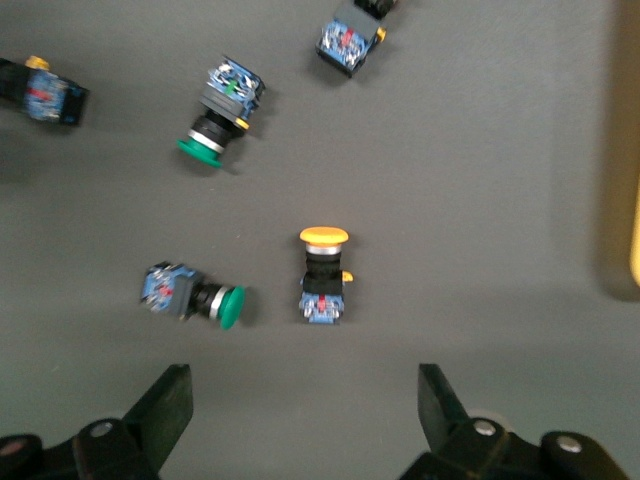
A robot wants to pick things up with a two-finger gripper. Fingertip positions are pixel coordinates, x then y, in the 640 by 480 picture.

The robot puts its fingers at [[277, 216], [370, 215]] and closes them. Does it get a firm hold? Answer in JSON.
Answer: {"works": false, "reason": "slips"}

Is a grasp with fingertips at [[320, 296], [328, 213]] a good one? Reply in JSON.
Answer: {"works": false, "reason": "finger_hits_object"}

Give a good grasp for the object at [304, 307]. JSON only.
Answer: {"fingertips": [[277, 286], [367, 252]]}

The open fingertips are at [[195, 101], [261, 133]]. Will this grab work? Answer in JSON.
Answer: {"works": true}

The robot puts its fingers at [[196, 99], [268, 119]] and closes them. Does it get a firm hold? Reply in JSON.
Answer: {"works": true}

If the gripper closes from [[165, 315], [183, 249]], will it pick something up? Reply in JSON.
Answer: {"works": true}

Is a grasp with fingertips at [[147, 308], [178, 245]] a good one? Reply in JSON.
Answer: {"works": true}

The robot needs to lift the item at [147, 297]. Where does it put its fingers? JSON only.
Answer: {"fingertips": [[189, 323], [207, 261]]}

